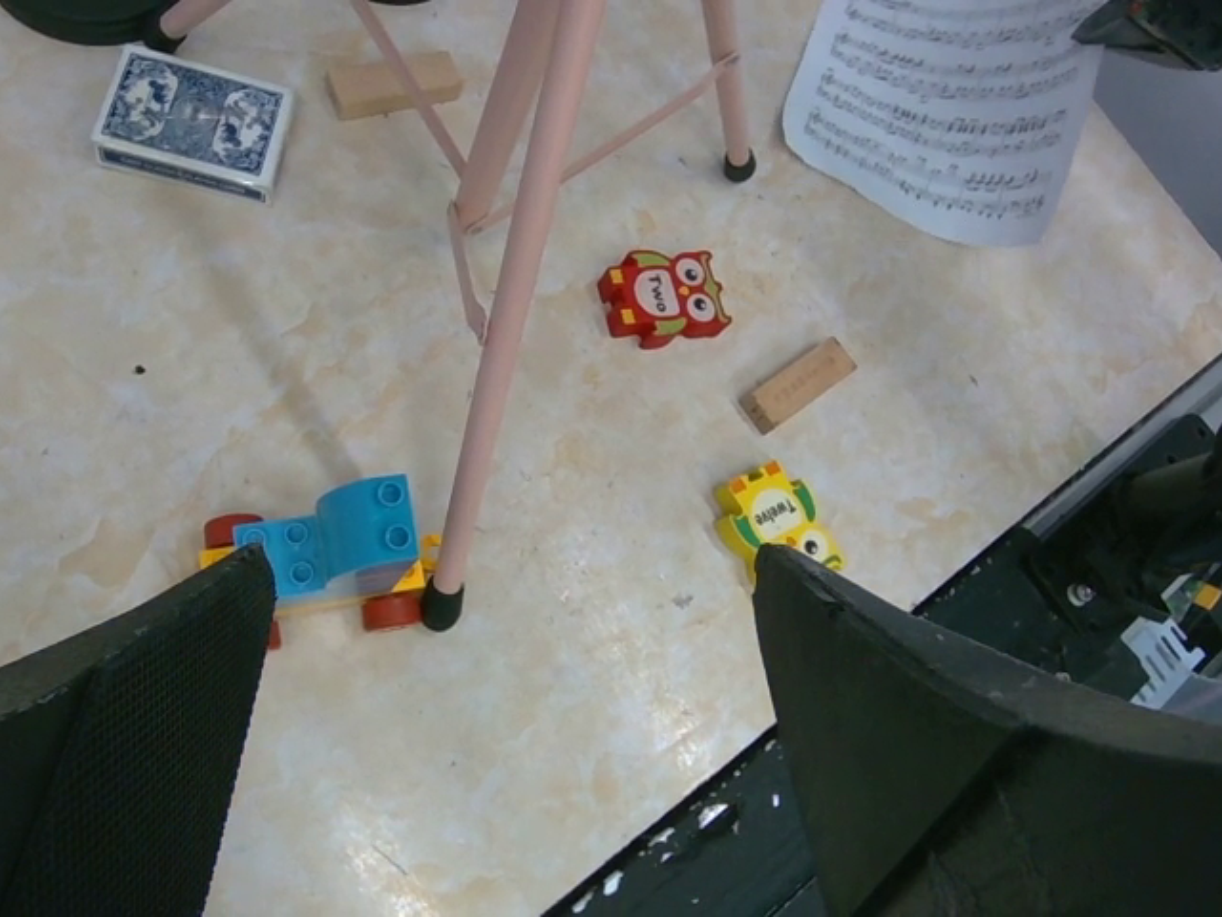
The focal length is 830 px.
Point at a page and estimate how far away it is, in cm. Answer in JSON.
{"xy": [936, 109], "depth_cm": 58.2}
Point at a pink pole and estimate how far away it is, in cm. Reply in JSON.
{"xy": [468, 472], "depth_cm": 33.9}
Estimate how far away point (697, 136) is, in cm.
53.5
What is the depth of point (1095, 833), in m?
0.062
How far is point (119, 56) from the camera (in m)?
0.450
